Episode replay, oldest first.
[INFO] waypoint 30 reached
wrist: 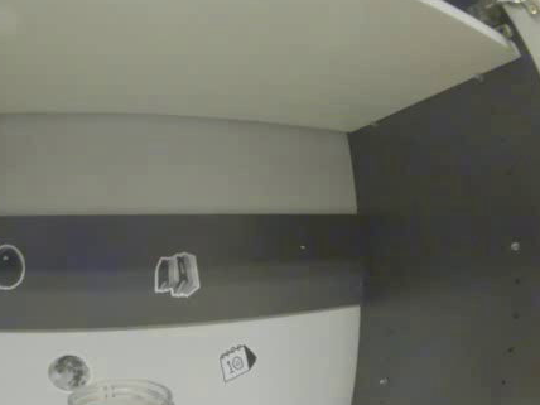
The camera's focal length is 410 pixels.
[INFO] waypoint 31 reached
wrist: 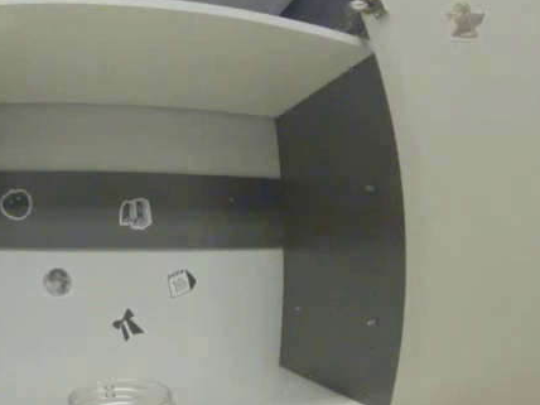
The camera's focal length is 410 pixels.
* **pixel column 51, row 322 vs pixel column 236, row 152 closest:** pixel column 51, row 322
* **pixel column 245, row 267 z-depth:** 61.9 centimetres
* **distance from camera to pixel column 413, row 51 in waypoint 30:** 30.5 centimetres
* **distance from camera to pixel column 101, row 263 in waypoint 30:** 35.5 centimetres
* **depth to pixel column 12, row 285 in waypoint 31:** 45.5 centimetres
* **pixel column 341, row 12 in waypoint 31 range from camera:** 47.7 centimetres
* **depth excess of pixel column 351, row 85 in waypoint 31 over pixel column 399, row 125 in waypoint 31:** 8.2 centimetres
